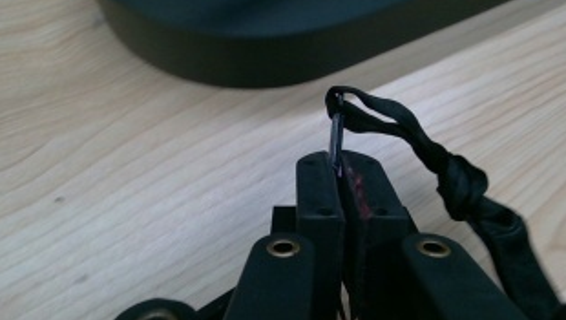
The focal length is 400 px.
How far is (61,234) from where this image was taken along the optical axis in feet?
0.442

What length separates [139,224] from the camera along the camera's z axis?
0.137 m

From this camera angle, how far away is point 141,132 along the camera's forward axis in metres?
0.155

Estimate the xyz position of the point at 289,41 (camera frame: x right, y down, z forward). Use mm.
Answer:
(2, -43, 143)

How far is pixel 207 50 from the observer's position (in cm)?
14.6

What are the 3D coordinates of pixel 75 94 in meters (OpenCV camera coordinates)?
(-0.084, -0.027, 0.163)

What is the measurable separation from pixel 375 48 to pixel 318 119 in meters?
0.042

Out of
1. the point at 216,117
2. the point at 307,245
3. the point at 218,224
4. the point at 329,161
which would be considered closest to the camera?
the point at 307,245

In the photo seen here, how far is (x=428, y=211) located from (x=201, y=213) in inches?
3.06

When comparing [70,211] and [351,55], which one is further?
[351,55]

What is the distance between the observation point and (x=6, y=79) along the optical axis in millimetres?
166

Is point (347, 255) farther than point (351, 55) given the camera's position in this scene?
No

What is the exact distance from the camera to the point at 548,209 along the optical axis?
0.141 meters

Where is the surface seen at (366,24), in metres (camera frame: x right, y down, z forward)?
(0.032, -0.052, 0.152)

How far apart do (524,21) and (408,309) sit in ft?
0.579

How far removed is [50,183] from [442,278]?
136mm

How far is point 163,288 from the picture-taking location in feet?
0.416

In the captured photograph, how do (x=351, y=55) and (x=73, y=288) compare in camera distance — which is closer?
(x=73, y=288)

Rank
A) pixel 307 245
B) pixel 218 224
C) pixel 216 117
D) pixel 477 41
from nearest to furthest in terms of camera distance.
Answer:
1. pixel 307 245
2. pixel 218 224
3. pixel 216 117
4. pixel 477 41

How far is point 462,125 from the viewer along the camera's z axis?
0.518 ft

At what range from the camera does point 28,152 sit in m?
0.149

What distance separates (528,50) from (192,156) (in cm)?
15.7

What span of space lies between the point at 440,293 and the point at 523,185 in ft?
0.357
